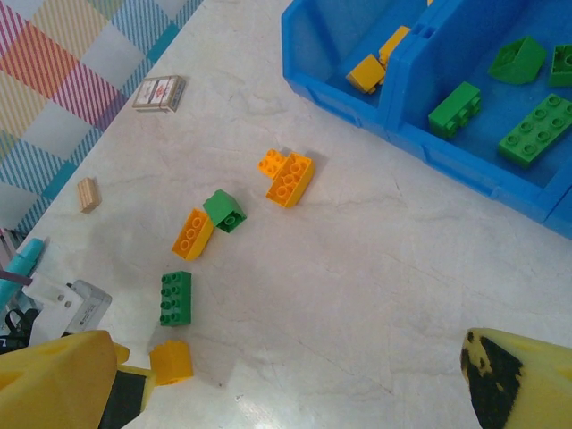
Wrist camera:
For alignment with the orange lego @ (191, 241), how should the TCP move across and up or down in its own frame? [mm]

The gripper should go 118 millimeters to the left and 154 millimeters down.

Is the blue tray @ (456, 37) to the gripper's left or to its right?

My answer: right.

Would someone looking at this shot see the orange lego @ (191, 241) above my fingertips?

Yes.

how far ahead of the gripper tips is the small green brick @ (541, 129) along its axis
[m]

Close to 0.246 meters.

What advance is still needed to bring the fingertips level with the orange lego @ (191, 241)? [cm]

31.8 centimeters.

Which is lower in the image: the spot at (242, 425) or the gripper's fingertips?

In the image, the spot at (242, 425) appears lower than the gripper's fingertips.

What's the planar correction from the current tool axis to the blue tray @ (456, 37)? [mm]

The sideways and vertical offset from the gripper's axis to the blue tray @ (456, 37) is 150 millimeters to the right and 78 millimeters up.

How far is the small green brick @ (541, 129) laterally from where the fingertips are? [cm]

22.9 centimeters to the right or so.

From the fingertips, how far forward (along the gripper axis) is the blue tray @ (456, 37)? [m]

Roughly 0.276 meters.

